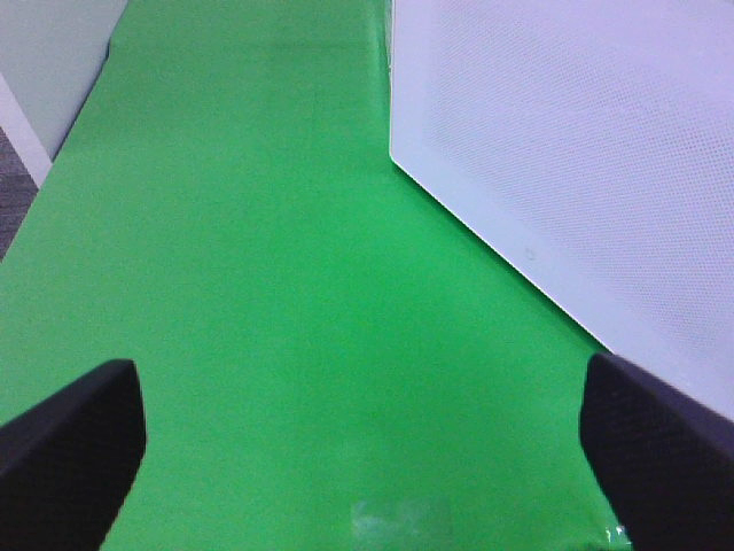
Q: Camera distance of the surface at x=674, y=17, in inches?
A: It's about 10.6 in away.
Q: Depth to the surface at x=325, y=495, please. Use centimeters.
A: 35.5 cm from the camera.
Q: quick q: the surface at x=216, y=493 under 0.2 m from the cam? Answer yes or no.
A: no
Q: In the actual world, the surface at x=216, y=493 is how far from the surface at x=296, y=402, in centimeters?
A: About 7.6 cm apart.
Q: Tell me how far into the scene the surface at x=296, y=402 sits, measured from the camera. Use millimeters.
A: Roughly 398 mm from the viewpoint.
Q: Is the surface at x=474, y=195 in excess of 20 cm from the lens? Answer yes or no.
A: yes
